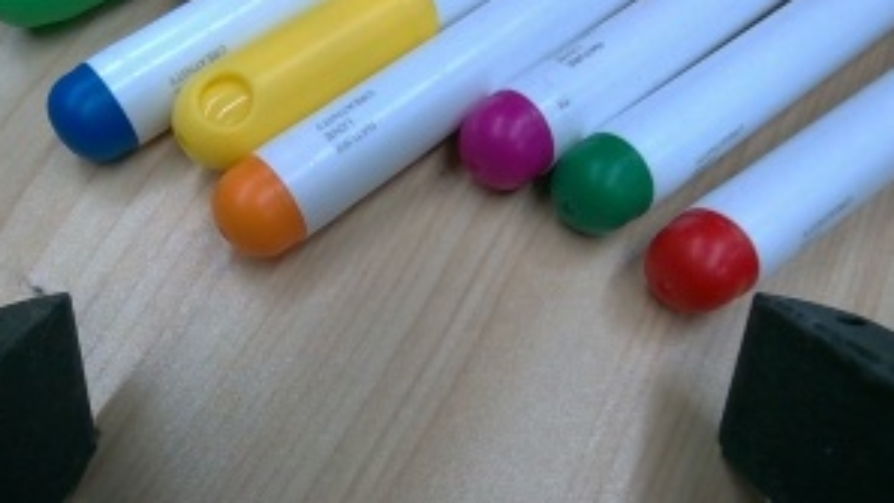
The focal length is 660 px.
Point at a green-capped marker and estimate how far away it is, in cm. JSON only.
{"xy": [603, 185], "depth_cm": 9.7}
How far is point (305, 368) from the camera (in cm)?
9.9
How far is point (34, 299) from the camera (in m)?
0.07
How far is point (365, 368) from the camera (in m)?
0.10
